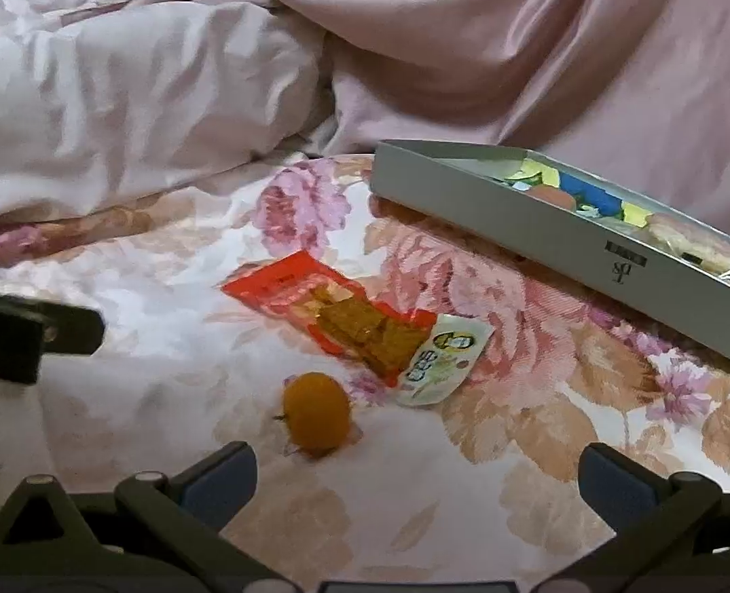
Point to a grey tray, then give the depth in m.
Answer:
[582,255], 0.258 m

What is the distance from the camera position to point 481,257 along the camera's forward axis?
32.1 cm

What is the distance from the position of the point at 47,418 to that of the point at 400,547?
0.172 metres

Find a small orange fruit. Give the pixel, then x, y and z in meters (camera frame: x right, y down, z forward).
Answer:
(317,411), at (-0.022, 0.052, 0.226)

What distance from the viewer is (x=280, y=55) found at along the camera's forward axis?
445 mm

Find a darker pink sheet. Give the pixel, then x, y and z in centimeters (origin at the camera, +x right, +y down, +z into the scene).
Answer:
(684, 24), at (37.9, -34.6, 46.0)

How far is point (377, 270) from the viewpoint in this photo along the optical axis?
0.361m

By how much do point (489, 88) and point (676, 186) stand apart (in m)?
0.245

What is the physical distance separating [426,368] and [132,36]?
1.140 feet

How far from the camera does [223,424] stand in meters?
0.232

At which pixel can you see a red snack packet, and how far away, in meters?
(331,313), 0.318 meters

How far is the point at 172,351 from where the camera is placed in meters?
0.269

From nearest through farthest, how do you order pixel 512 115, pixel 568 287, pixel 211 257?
pixel 568 287, pixel 211 257, pixel 512 115

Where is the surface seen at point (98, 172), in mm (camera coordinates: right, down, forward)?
(-211, -98, 348)

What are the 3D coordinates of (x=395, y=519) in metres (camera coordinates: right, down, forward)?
(0.012, 0.095, 0.199)

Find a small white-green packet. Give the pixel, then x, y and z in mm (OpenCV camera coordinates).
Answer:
(443, 367), at (44, 40, 282)

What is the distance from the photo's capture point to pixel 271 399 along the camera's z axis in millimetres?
253

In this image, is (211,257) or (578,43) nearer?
(211,257)

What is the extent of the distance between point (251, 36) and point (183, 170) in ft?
0.461

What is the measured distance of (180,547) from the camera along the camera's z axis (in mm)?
63

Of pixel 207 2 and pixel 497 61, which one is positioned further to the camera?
pixel 497 61

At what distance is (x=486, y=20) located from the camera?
0.445 meters

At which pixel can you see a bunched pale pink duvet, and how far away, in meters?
(73, 112), 0.319 meters
